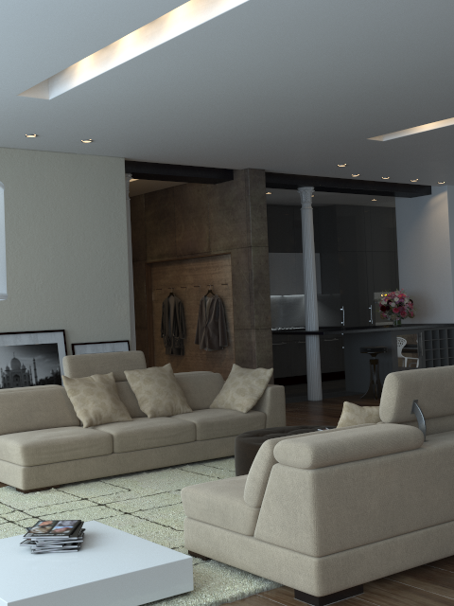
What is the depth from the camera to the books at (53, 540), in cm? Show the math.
Edge pixels: (20, 543), (83, 537)
Physical size across the line of sight ≈ 30.9 cm
Size in pixels = √((83 - 20)² + (543 - 537)²) = 63 px
Focal length ≈ 840 px
Distance = focal length · physical size / size in pixels = 840 · 30.9 / 63 = 412.0 cm
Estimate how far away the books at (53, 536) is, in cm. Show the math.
Edge pixels: (24, 535), (83, 533)
Physical size across the line of sight ≈ 29.1 cm
Size in pixels = √((83 - 24)² + (535 - 533)²) = 59 px
Distance = focal length · physical size / size in pixels = 840 · 29.1 / 59 = 414.3 cm
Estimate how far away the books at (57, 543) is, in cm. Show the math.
Edge pixels: (30, 548), (83, 541)
Physical size across the line of sight ≈ 25.9 cm
Size in pixels = √((83 - 30)² + (548 - 541)²) = 53 px
Distance = focal length · physical size / size in pixels = 840 · 25.9 / 53 = 410.5 cm
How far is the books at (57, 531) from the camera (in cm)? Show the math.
Edge pixels: (27, 530), (82, 527)
Physical size across the line of sight ≈ 26.7 cm
Size in pixels = √((82 - 27)² + (530 - 527)²) = 55 px
Distance = focal length · physical size / size in pixels = 840 · 26.7 / 55 = 407.8 cm
